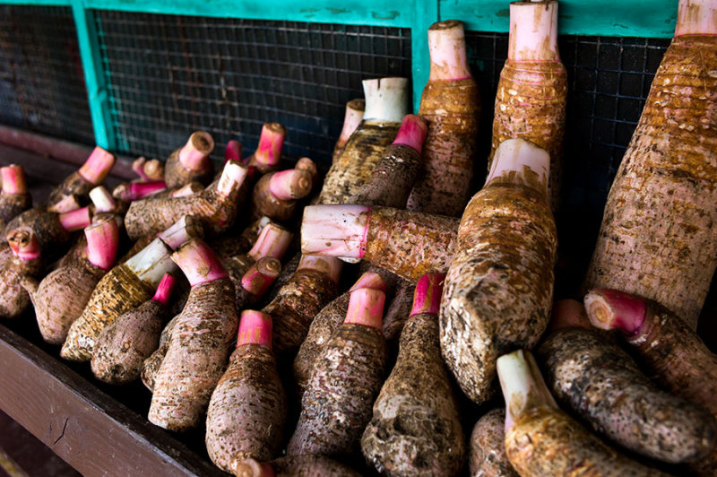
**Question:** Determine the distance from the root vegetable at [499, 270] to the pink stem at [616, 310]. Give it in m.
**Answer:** 0.114

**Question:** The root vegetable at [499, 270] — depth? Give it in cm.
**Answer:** 86.1

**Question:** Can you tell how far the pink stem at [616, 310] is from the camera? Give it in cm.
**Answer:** 86.7

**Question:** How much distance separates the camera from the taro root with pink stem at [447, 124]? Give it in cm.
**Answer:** 116.7

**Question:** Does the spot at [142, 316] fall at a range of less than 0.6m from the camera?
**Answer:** nope

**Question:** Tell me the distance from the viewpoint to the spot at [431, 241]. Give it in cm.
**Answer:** 102.4

